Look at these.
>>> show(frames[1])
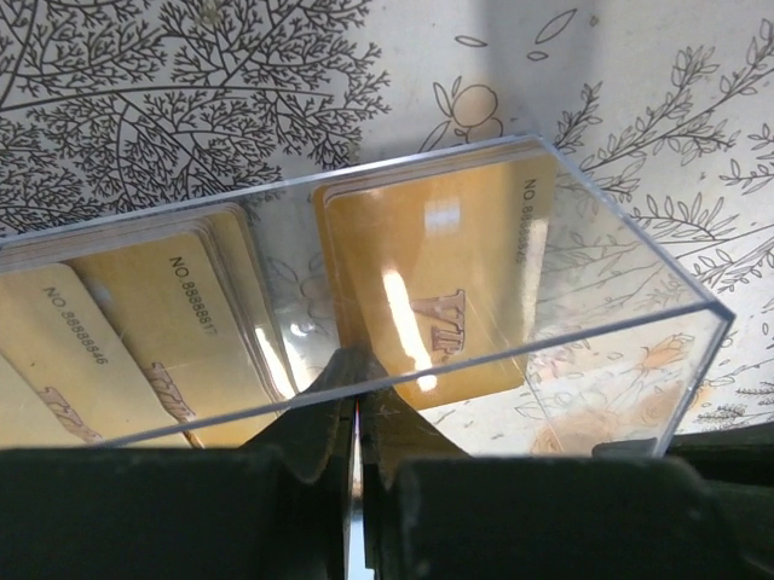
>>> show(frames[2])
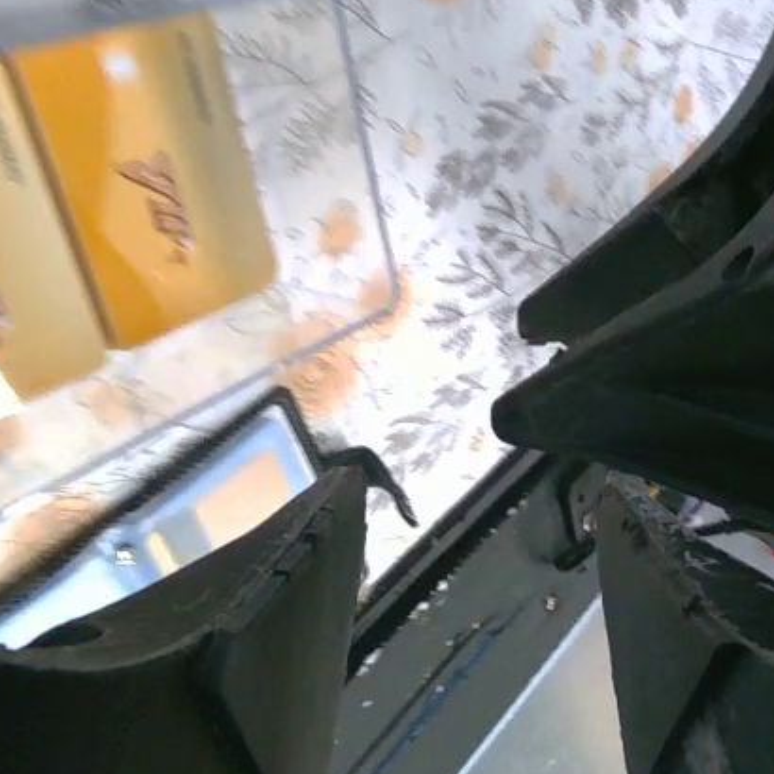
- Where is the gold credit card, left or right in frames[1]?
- Left.
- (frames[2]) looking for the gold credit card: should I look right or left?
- Left.
